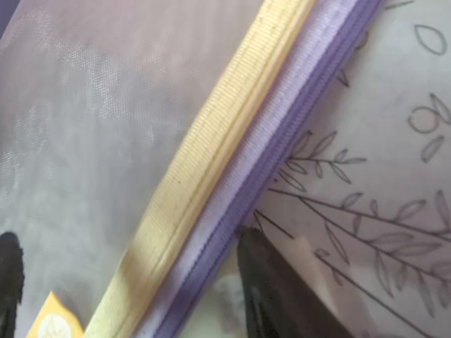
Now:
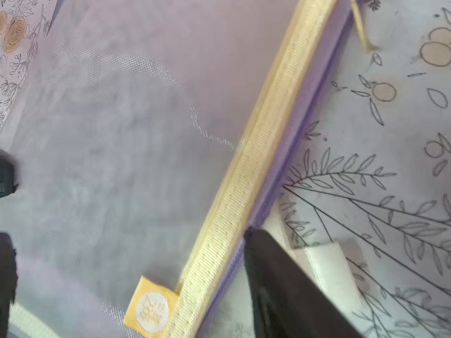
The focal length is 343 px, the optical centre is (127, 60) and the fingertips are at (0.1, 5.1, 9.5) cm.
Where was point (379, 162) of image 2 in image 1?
[341, 143]
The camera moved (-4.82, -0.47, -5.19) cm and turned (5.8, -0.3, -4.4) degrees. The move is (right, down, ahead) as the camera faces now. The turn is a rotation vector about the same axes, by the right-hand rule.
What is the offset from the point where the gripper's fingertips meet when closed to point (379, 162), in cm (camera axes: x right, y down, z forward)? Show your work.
Same point in image 1: (341, 143)
Lens distortion: small
Corrected for the turn = (341, 143) rotated by (-5.8, 0.3, 4.4) degrees = (342, 198)
Disparity in x = 342 − 379 = -37 px
Pixels from centre = 342 − 127 = 215 px
Depth = (focal length × move right − pixels from centre × move ahead) / disparity = (343 × (-4.82) − 215 × (-5.19)) / (-37) = (-1653.26 − (-1115.85)) / (-37) = -537.41 / (-37) = 14.5 cm
Right of the camera ≈ 10.6 cm
Down from the camera ≈ 4.1 cm
From the fingertips = (right, down, depth) − fingertips = (10.6, 4.1, 14.5) − (0.1, 5.1, 9.5) = (10.5, -1.0, 5.0) cm
Between the fingers? no
